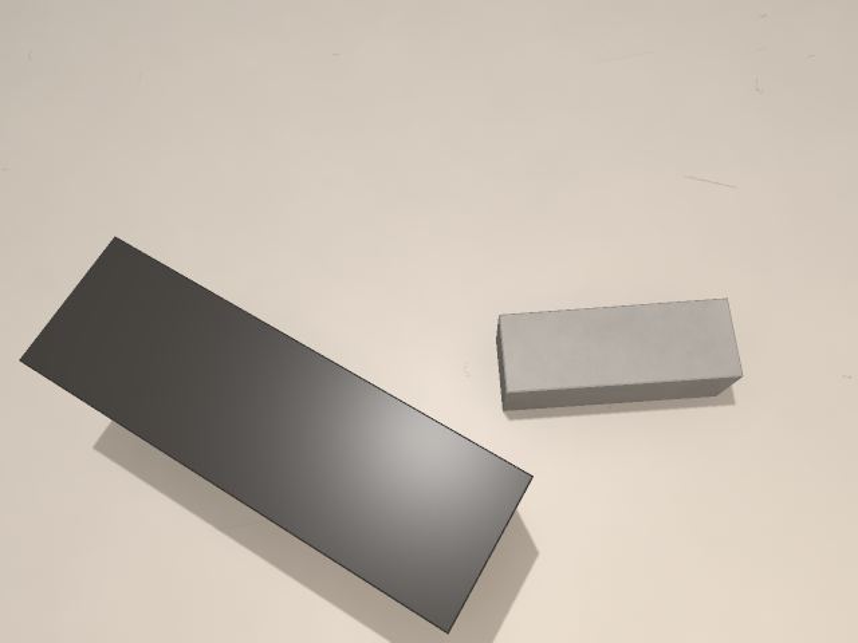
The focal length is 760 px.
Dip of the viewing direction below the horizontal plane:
71 deg
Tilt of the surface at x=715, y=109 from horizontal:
0 deg
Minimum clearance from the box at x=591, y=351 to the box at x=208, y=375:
44 mm
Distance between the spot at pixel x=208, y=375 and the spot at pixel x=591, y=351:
201 mm
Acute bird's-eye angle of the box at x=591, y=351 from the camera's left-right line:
3 deg
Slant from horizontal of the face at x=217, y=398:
0 deg
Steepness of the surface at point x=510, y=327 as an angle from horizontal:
0 deg
